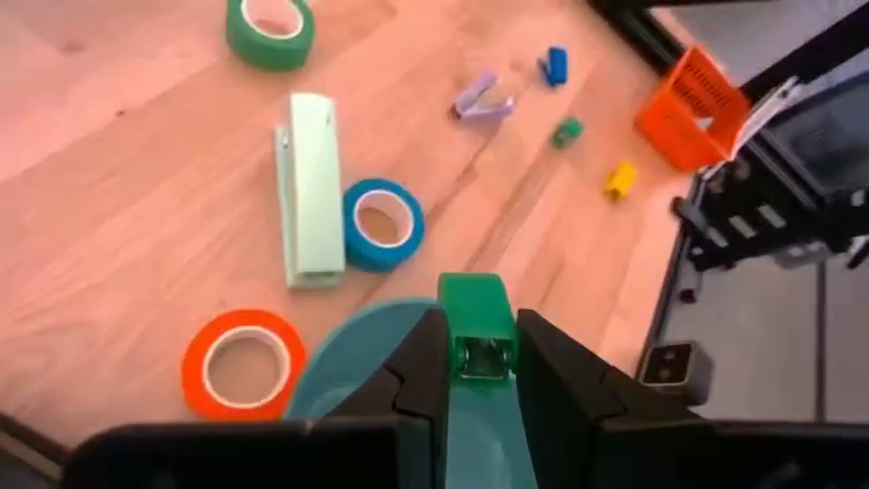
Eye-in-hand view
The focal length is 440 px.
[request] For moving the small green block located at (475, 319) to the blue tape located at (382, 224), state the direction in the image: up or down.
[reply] Up
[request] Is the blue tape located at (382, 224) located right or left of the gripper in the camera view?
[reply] Left
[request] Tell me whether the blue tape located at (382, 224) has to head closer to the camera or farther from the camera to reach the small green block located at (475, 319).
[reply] Closer
